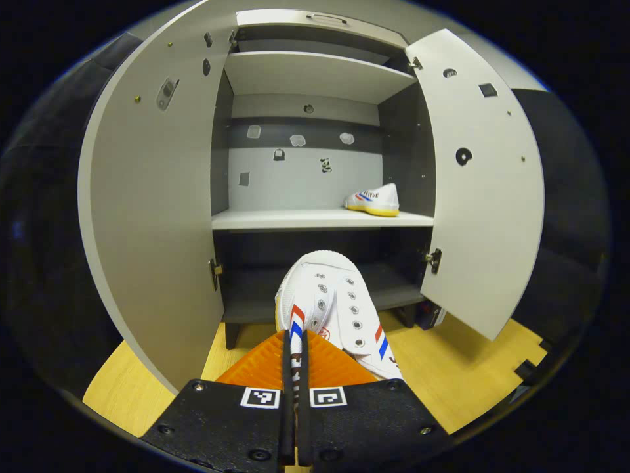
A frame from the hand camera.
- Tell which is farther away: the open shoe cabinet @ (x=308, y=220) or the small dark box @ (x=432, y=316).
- the small dark box
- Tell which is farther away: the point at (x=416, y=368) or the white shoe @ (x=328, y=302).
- the point at (x=416, y=368)
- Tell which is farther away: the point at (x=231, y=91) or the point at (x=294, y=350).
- the point at (x=231, y=91)
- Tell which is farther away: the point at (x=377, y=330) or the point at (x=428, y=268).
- the point at (x=428, y=268)
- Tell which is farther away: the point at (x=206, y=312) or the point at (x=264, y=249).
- the point at (x=264, y=249)
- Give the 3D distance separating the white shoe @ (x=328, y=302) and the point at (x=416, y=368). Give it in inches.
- about 15.1 in
